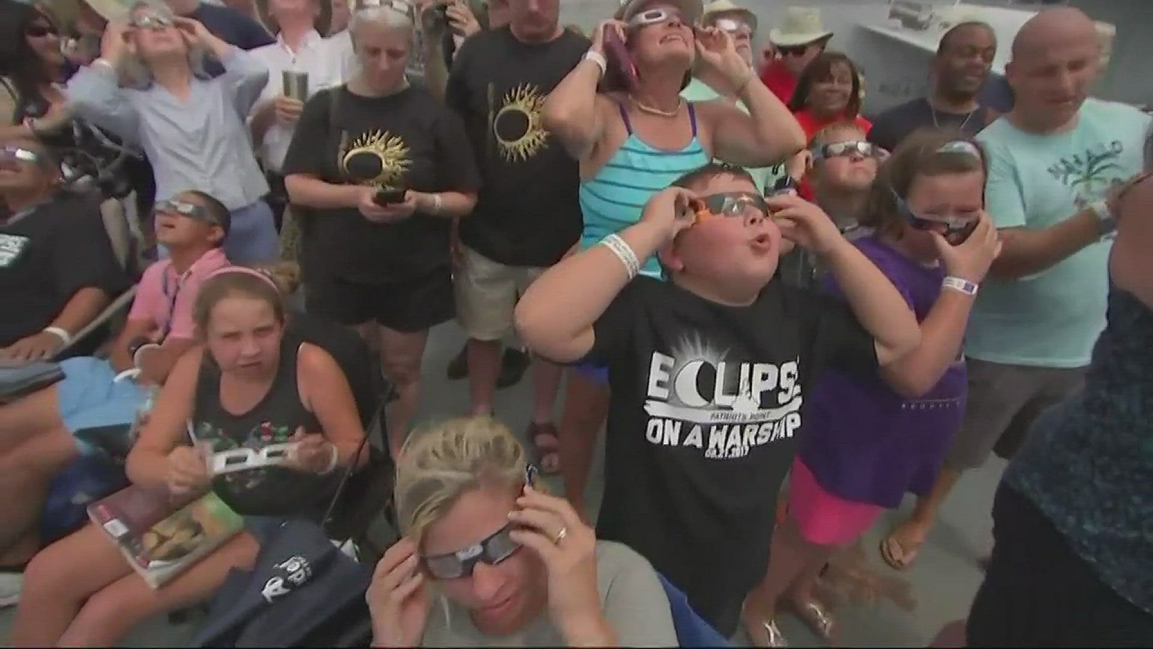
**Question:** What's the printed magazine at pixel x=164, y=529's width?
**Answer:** 0.19 m

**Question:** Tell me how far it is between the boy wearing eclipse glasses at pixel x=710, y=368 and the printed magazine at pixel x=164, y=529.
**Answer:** 1.11 m

